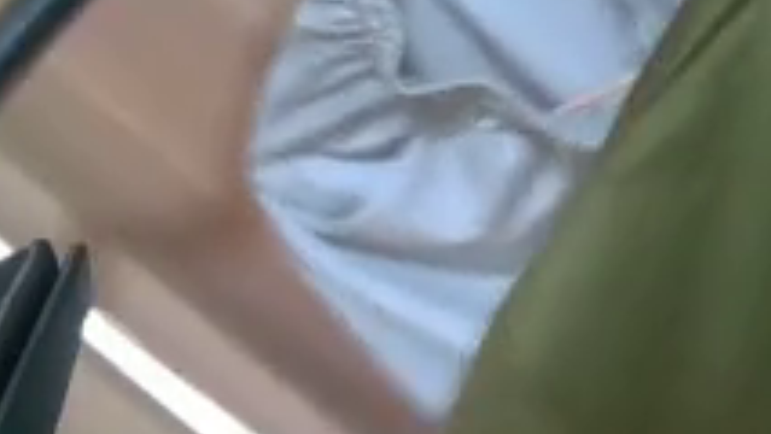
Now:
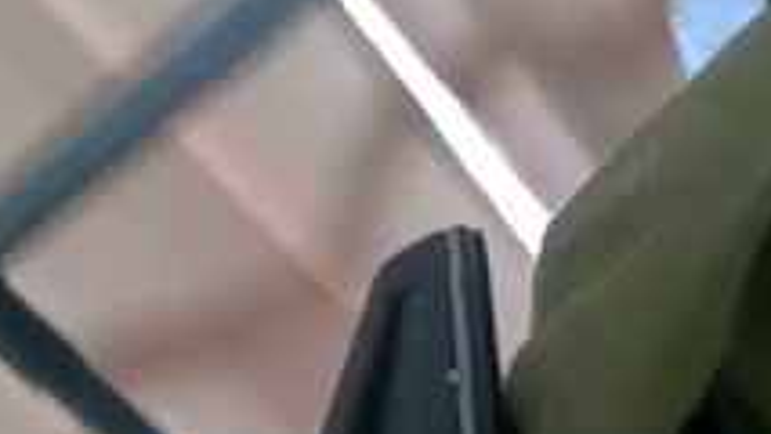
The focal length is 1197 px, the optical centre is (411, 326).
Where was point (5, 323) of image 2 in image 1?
out of view
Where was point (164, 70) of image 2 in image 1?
out of view
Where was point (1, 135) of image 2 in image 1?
out of view
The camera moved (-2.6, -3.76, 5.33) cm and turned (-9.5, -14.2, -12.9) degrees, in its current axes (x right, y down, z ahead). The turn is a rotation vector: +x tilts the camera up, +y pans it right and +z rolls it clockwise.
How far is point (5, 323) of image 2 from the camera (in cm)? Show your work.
Match in image 1: out of view, so can't triangulate
Depth by eye ≈ 45.3 cm
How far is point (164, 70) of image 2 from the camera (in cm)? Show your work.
Match in image 1: out of view, so can't triangulate
Depth by eye ≈ 42.7 cm
